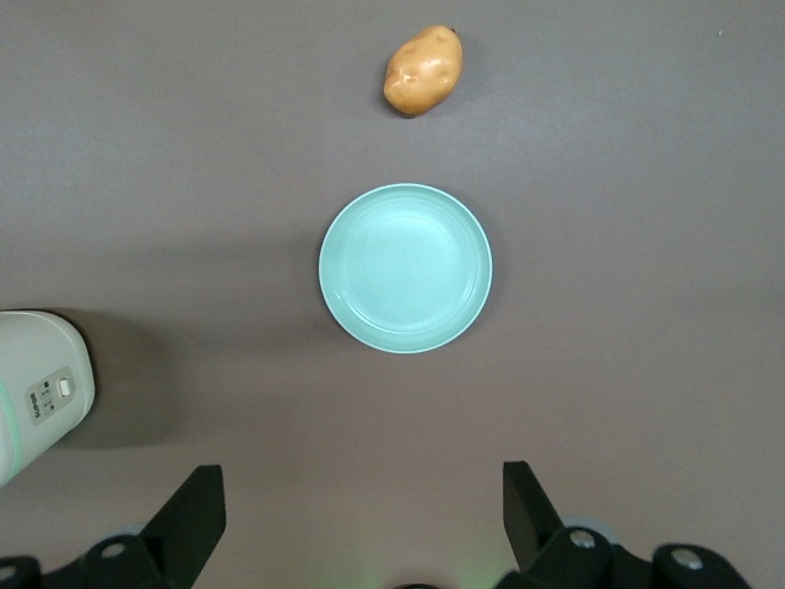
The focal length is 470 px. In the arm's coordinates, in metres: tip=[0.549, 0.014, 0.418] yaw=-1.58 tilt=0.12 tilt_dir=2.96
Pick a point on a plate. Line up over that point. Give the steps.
Plate: pixel (405, 269)
Spot straight below the gripper: (398, 254)
Offset right in the picture ≈ 0.008 m
Offset up in the picture ≈ -0.018 m
Picture right, in the arm's axes = (cos(yaw), sin(yaw)) = (cos(-1.58), sin(-1.58)) = (-0.009, -1.000)
Picture up, in the arm's axes = (-sin(yaw), cos(yaw)) = (1.000, -0.009)
Move = offset right · picture right + offset up · picture up = 0.008 · (-0.009, -1.000) + (-0.018) · (1.000, -0.009) = (-0.018, -0.008) m
New position = tip + move = (0.549, 0.014) + (-0.018, -0.008) = (0.531, 0.006) m
Distance to move = √((-0.018)² + (-0.008)²) = 0.01970 m
Already lined up (within 0.02 m)? 0.01970 < 0.02, so yes
